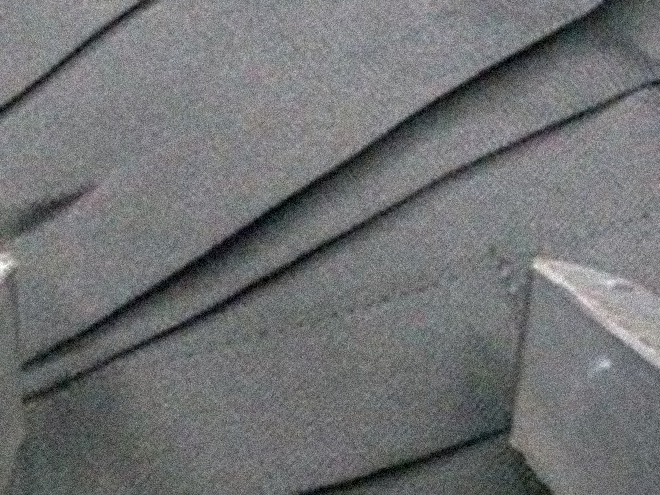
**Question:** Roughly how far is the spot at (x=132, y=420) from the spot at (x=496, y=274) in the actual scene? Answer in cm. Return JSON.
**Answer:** {"result_cm": 5.4}

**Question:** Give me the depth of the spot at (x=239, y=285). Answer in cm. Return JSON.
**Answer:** {"result_cm": 11.6}

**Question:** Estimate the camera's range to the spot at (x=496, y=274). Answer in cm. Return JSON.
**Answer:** {"result_cm": 12.1}

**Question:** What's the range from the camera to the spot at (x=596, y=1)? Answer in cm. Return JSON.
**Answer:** {"result_cm": 14.4}

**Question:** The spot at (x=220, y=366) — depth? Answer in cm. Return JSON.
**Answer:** {"result_cm": 11.1}

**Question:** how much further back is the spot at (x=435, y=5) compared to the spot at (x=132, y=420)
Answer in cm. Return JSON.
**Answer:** {"result_cm": 4.0}

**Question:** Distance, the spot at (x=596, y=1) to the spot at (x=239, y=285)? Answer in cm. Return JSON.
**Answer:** {"result_cm": 7.7}

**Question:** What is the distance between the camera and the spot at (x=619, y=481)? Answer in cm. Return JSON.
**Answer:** {"result_cm": 7.8}

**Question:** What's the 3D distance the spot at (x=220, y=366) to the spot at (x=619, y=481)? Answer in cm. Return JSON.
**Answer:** {"result_cm": 5.2}

